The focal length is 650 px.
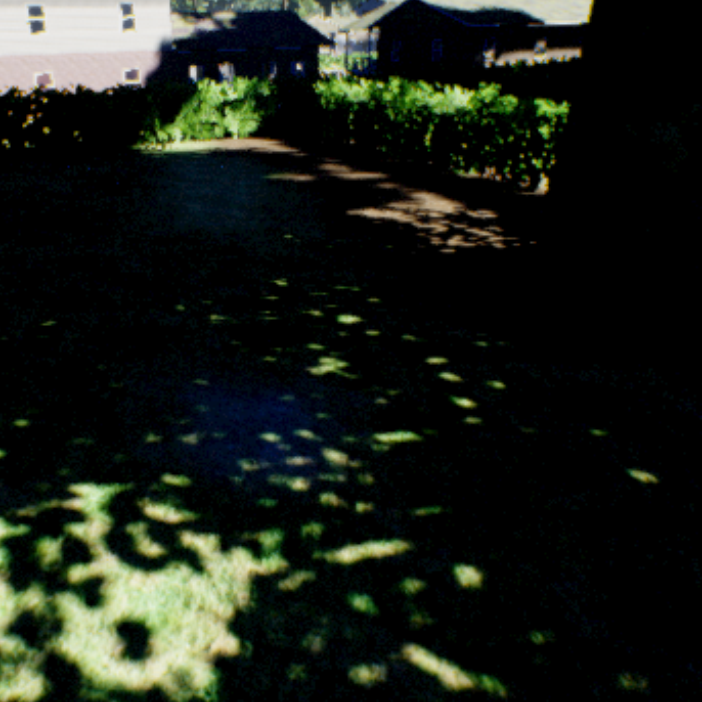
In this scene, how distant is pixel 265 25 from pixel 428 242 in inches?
1347

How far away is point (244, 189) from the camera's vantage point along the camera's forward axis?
1796 centimetres

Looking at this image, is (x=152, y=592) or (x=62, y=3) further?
(x=62, y=3)

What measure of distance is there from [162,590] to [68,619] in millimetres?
714

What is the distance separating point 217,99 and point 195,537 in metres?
24.8

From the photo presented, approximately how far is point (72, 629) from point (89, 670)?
386 millimetres

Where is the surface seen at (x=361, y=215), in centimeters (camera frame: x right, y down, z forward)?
(12, -321, 1549)

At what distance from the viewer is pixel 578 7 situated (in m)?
54.6

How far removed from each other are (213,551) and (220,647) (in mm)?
925

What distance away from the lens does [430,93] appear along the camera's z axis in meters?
20.2

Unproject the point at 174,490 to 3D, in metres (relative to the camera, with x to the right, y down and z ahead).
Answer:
(-1.70, 1.30, 6.09)

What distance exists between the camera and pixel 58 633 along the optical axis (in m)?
4.58

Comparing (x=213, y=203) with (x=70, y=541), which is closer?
(x=70, y=541)

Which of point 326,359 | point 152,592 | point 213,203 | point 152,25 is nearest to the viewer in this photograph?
point 152,592

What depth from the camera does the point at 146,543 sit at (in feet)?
17.9

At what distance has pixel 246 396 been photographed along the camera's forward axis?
7.73m

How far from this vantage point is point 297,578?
5.29 m

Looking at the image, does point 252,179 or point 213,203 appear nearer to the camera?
point 213,203

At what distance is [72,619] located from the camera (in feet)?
15.4

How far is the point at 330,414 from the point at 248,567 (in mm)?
2461

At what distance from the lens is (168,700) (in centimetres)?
425

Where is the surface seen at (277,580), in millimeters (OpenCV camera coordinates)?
(-626, 1771, 5248)

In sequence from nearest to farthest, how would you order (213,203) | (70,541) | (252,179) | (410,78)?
(70,541)
(213,203)
(252,179)
(410,78)
